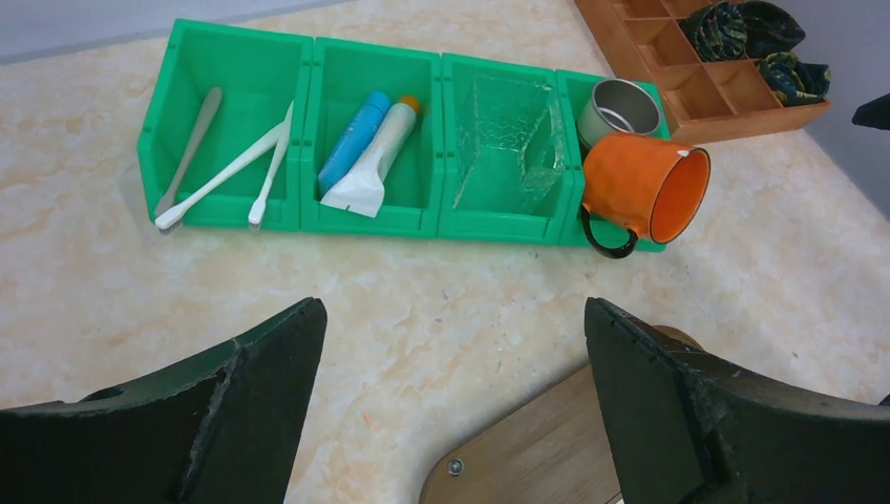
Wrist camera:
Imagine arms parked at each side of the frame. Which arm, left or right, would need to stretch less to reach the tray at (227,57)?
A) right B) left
B)
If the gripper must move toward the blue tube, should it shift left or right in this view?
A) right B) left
B)
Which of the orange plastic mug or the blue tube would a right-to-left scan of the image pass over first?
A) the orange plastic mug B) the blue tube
A)
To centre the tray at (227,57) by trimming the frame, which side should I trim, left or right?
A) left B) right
B)
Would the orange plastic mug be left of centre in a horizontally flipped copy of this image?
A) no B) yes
B)
